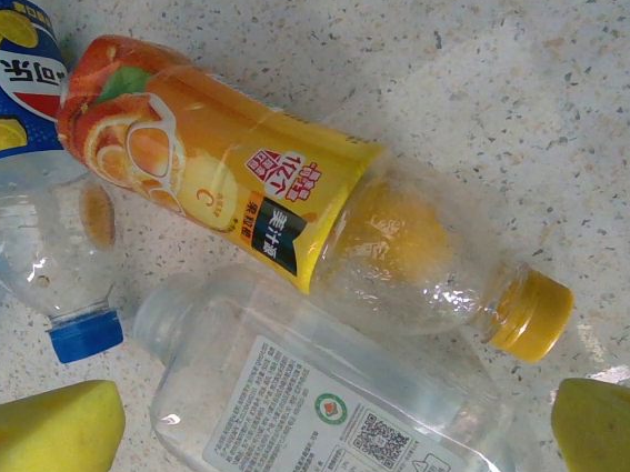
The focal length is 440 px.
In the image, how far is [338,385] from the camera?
0.504 ft

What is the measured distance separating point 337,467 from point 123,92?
0.525 ft

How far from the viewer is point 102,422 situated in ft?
0.285

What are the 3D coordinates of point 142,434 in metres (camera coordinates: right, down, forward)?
(-0.099, 0.114, 0.250)

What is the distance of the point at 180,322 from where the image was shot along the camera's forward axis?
0.594 ft

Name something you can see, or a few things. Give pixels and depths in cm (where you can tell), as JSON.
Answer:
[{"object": "clear white-labelled bottle", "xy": [339, 412]}, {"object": "yellow-capped orange juice bottle", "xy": [306, 224], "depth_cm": 14.2}]

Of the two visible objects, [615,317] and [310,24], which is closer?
[615,317]

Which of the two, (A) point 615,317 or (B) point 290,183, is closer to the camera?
(B) point 290,183

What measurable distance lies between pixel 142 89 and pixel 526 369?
0.192 meters

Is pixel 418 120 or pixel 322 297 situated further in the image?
pixel 418 120

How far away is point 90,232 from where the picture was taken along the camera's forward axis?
0.725 ft

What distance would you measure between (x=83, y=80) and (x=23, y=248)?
0.083 m

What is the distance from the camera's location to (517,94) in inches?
6.85

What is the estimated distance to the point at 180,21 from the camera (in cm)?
22.1

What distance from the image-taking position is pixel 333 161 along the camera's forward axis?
0.474ft

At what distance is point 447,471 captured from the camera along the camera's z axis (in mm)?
141

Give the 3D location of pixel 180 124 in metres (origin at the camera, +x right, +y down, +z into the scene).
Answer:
(-0.048, -0.040, 0.158)

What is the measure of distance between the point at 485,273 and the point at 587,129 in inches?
3.07
